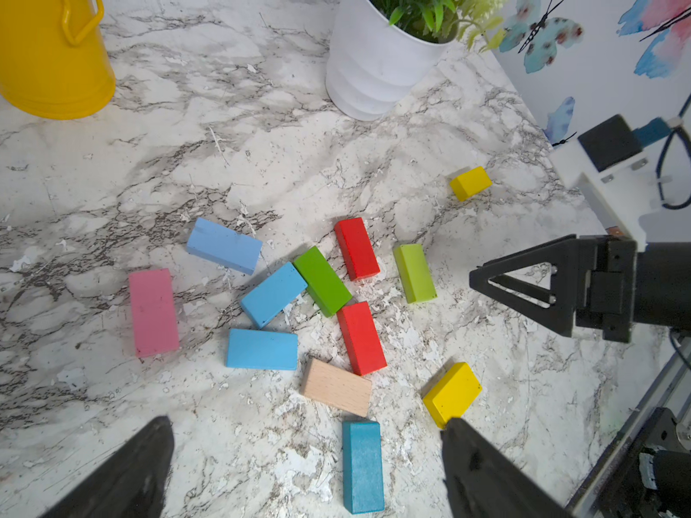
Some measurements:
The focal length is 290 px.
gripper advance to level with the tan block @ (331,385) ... 115 millimetres.
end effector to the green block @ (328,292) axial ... 171 millimetres.
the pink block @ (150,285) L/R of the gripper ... Left.
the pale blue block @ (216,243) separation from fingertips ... 188 millimetres.
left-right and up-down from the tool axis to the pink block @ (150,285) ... 120 millimetres to the left, 27 millimetres down.
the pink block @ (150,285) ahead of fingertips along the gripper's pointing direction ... 131 millimetres.
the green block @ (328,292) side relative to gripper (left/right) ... Right.
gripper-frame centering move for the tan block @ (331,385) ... 23 millimetres to the right, 111 millimetres down.
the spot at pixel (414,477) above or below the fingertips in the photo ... Below.
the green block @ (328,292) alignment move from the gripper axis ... 23 millimetres to the right, 58 millimetres down.
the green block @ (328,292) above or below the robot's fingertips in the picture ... Above.
